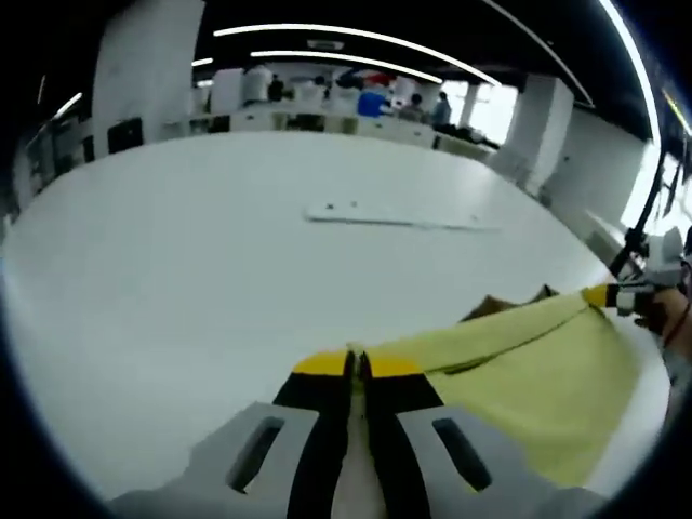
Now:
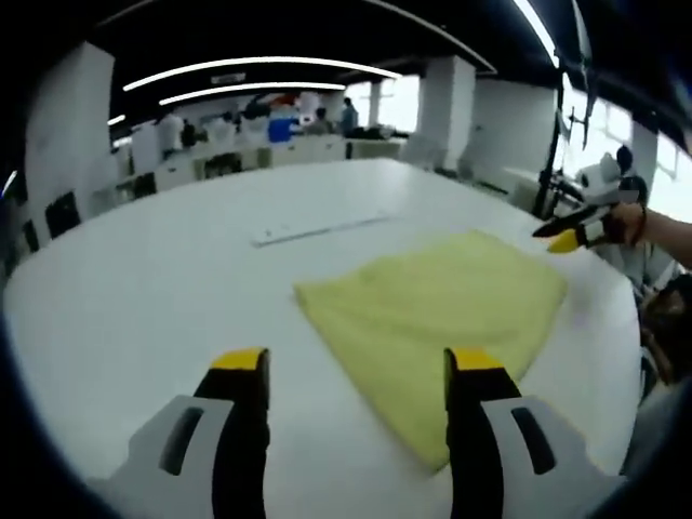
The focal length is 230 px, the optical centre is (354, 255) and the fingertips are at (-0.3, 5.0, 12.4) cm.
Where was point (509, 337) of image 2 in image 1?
[580, 447]
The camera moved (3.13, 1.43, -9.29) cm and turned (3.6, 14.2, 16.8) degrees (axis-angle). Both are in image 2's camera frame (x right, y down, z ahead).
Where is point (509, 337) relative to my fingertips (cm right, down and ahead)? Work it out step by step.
Match in image 1: (580, 447)
Lens distortion: too large to triangulate
Depth by eye ≈ 19.5 cm
Right of the camera ≈ 16.8 cm
Down from the camera ≈ 8.9 cm
Offset = (right, down, depth) - fingertips = (16.8, 8.9, 19.5) - (-0.3, 5.0, 12.4) = (17.1, 3.9, 7.1) cm
If I closed now, would that point be between the fingertips? no
